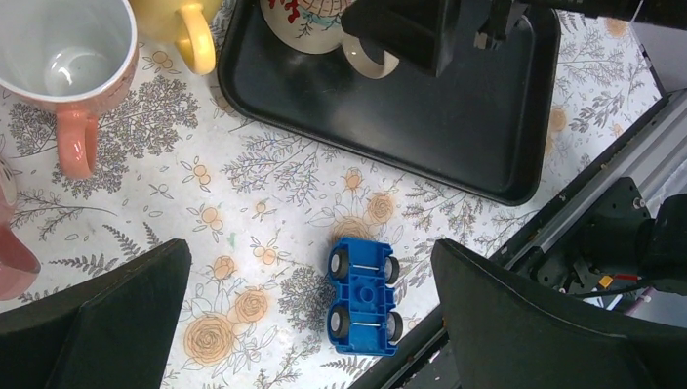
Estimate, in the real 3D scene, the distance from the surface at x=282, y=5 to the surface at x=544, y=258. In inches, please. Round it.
about 15 in
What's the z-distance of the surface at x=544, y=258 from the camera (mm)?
about 476 mm
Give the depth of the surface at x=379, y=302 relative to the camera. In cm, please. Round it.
about 36 cm
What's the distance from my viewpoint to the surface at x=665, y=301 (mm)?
about 559 mm
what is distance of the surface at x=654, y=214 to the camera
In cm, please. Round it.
about 56 cm
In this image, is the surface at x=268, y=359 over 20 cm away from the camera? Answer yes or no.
yes
